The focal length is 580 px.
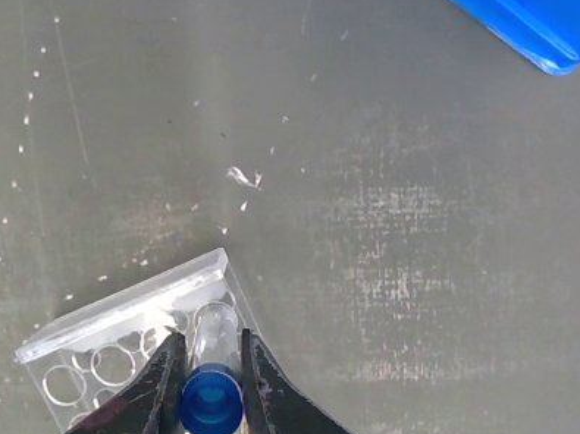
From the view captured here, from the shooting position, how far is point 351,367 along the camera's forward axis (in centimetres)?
22.4

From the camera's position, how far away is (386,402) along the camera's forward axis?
0.741 ft

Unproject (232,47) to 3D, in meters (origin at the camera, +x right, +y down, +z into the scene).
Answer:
(-0.021, -0.060, 0.210)

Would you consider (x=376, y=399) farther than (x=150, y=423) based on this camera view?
Yes

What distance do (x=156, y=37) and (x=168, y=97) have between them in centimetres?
2.1

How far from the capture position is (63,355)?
0.212 meters

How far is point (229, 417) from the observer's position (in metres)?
0.118

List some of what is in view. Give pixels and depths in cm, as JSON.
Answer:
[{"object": "tube", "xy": [212, 403], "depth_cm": 11.8}, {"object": "rack", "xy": [121, 345], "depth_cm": 21.4}]

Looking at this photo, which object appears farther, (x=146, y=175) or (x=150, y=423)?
(x=146, y=175)

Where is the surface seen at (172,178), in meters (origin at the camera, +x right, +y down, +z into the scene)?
(-0.044, -0.014, 0.213)

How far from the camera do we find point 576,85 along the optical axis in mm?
218

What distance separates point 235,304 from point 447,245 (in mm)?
82

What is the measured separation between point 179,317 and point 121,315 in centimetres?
2.2

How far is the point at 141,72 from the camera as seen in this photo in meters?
0.209

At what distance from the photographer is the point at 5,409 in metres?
0.218

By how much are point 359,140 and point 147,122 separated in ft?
0.254

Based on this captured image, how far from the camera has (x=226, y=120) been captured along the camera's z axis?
0.212m
